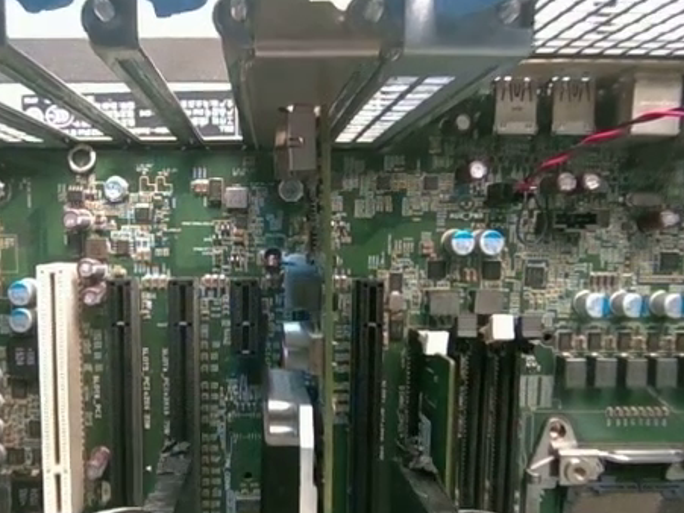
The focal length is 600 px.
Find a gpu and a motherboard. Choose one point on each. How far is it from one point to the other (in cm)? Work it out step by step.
Gpu: pixel (290, 474), depth ≈ 13.5 cm
Motherboard: pixel (537, 260), depth ≈ 20.1 cm
Difference in the image plane ≈ 10.1 cm
Depth difference = 20.1 − 13.5 = 6.6 cm
Distance = √(difference in the image plane² + depth difference²) = √(10.1² + 6.6²) = 12.1 cm
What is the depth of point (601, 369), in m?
0.198
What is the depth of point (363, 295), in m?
0.197
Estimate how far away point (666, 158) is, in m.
0.197
